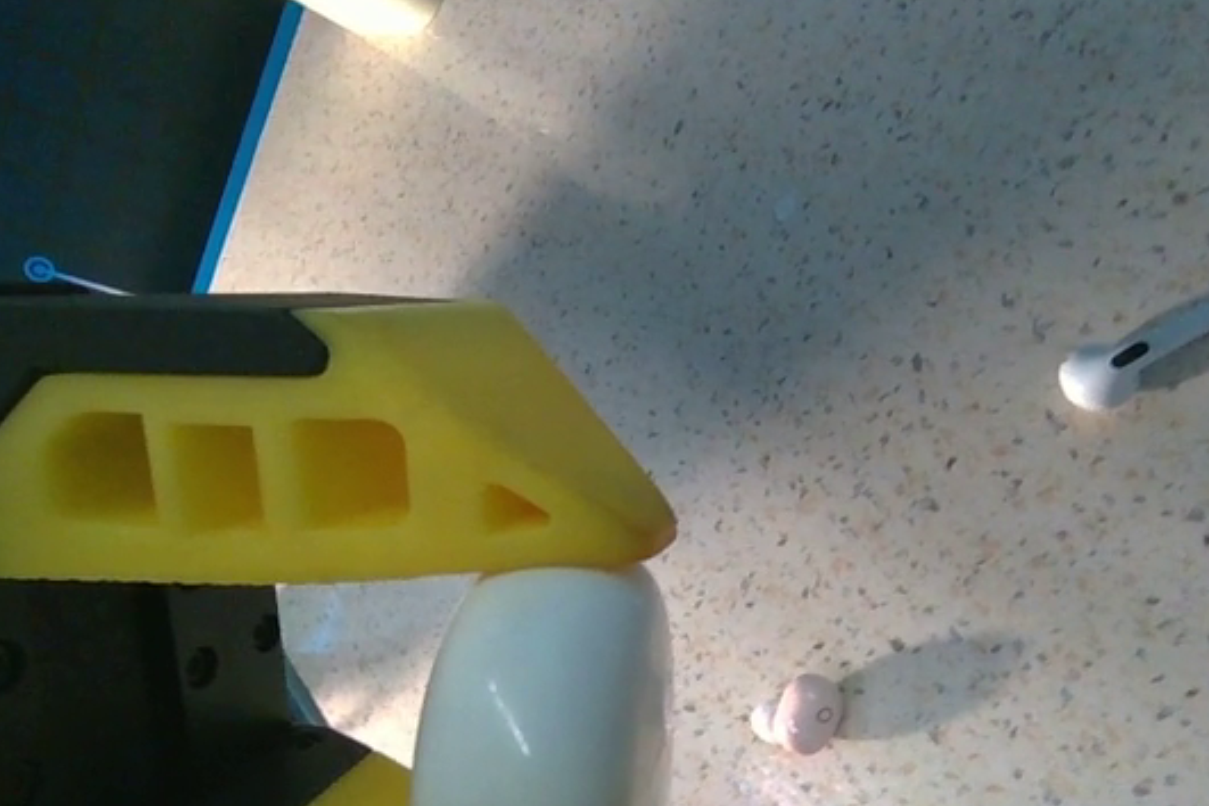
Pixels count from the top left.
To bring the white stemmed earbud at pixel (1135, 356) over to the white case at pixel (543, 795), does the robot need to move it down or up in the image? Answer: down
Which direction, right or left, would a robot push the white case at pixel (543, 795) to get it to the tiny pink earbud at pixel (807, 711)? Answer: right
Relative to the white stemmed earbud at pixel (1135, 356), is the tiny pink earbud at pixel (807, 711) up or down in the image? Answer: down
